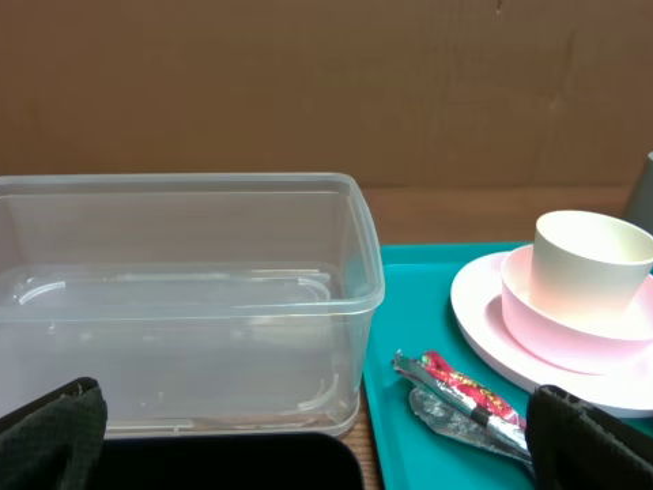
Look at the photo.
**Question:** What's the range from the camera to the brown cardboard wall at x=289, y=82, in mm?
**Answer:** about 544 mm

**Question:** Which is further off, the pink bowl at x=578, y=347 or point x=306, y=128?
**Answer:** point x=306, y=128

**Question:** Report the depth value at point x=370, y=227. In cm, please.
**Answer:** about 29.1 cm

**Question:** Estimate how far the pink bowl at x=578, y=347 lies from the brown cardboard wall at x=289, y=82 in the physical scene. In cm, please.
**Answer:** about 42.5 cm

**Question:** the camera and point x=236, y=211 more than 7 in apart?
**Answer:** yes

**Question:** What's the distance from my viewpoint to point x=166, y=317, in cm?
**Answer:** about 22.1 cm

